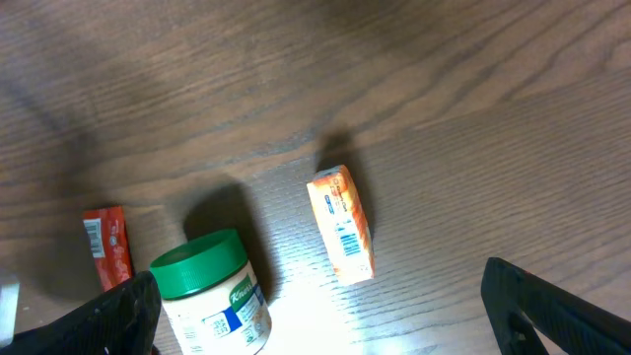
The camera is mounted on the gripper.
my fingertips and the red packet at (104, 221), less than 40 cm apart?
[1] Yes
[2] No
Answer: 1
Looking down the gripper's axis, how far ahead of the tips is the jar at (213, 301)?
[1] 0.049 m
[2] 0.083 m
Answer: 2
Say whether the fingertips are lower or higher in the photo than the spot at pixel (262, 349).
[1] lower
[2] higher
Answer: 2
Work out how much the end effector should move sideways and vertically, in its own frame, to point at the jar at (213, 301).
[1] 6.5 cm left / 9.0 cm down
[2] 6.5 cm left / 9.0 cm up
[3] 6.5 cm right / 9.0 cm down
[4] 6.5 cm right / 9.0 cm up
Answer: 1
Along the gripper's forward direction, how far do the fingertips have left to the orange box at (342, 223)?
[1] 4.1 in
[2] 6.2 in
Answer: 1
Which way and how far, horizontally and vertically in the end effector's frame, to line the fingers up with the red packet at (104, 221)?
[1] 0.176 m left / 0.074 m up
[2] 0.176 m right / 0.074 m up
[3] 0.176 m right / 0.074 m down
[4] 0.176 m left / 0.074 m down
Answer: 4
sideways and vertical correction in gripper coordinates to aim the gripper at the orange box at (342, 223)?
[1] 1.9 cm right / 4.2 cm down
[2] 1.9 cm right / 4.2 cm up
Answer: 1
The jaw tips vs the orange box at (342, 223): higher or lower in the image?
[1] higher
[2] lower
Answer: 2
